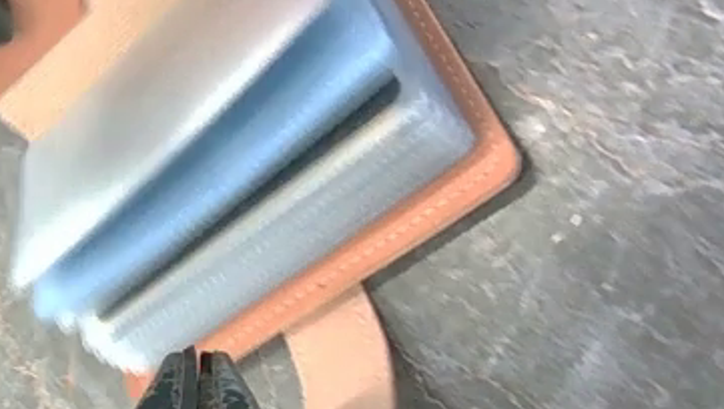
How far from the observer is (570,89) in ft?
0.566

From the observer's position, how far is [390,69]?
0.505 ft

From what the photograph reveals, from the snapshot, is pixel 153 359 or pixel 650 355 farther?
pixel 153 359

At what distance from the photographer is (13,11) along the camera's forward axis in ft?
0.633

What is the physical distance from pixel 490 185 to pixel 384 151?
0.023 m

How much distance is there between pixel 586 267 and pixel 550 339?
0.015 metres

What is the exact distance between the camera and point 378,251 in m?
0.177

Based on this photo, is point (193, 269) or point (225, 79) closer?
point (225, 79)

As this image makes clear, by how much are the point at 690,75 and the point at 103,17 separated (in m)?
0.123

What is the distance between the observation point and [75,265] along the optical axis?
17.4cm

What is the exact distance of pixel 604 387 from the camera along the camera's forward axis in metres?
0.162

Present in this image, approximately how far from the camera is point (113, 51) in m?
0.199

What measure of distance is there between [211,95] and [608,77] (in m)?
0.072

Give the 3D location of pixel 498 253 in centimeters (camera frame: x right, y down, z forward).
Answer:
(2.5, 1.0, 17.4)

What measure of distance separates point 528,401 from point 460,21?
0.252 feet

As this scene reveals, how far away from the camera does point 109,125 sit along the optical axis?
17.8 centimetres

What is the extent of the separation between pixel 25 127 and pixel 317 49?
0.098 meters

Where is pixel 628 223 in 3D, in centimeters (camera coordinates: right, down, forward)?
(4.6, 0.4, 16.4)

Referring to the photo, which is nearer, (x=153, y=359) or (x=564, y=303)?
(x=564, y=303)

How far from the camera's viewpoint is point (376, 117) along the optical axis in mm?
159

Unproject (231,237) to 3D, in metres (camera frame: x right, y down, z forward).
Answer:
(-0.026, 0.007, 0.172)
